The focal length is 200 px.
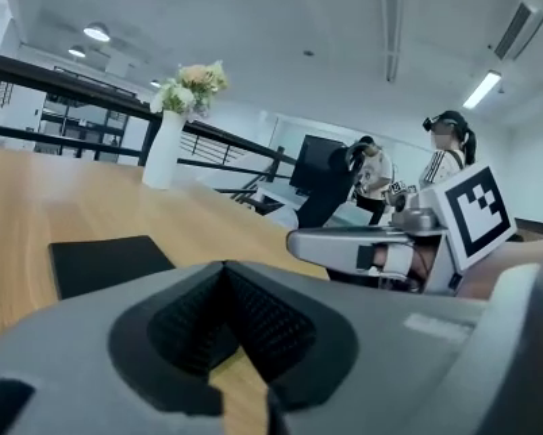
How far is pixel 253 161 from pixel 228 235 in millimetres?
3776

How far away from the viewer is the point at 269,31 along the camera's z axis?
299.3 centimetres

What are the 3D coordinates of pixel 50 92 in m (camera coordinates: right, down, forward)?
(-0.714, -0.372, 0.331)

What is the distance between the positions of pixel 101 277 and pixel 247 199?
1.28m

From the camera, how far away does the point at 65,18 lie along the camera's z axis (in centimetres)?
155.9

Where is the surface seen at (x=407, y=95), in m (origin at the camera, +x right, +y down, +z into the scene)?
(3.153, -2.429, 3.753)

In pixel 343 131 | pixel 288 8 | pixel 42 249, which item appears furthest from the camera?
pixel 343 131

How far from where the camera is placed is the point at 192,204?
0.56m

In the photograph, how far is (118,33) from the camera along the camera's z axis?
269.7cm

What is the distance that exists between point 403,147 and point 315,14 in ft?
11.28

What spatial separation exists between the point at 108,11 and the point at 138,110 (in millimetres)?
4748

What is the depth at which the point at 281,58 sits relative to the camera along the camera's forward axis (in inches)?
155.09

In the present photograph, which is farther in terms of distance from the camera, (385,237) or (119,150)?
(119,150)

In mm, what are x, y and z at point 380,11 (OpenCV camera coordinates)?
(1862, -2820, 1991)

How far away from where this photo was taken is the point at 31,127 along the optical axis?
286.4cm

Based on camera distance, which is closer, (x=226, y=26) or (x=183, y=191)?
(x=183, y=191)

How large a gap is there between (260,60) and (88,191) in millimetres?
5338

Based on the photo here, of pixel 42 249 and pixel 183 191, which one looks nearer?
pixel 42 249

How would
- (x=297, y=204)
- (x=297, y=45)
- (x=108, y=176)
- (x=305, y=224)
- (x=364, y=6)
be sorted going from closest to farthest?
1. (x=108, y=176)
2. (x=305, y=224)
3. (x=297, y=204)
4. (x=364, y=6)
5. (x=297, y=45)

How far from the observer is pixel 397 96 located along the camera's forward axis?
12.595 ft

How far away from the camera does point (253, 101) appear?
4.93 m

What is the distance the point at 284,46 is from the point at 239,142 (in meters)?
3.74

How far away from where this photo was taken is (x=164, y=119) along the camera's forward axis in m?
0.49
